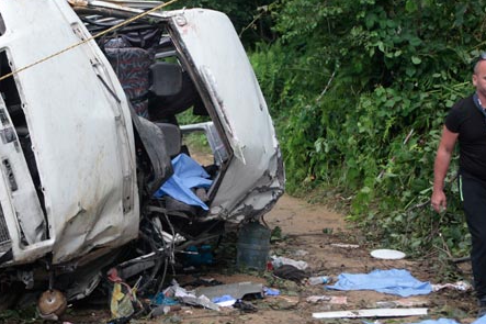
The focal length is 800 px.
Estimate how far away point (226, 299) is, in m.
6.293
